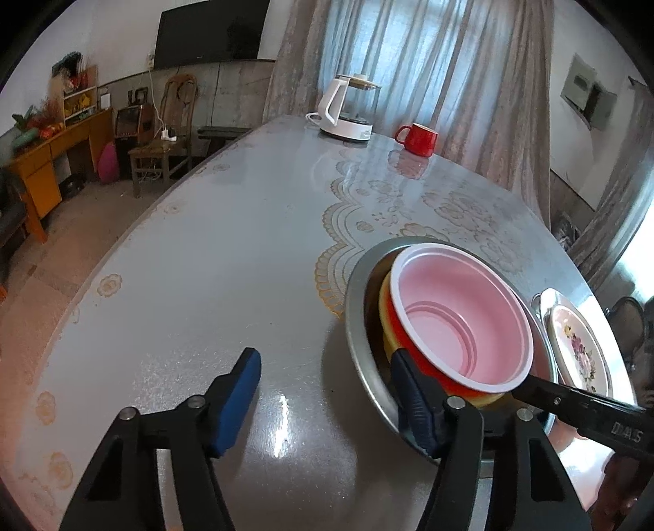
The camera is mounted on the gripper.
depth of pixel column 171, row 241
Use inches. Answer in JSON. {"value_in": 8.0}
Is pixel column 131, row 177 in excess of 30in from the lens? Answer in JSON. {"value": true}
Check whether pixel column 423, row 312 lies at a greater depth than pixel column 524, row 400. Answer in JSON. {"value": true}
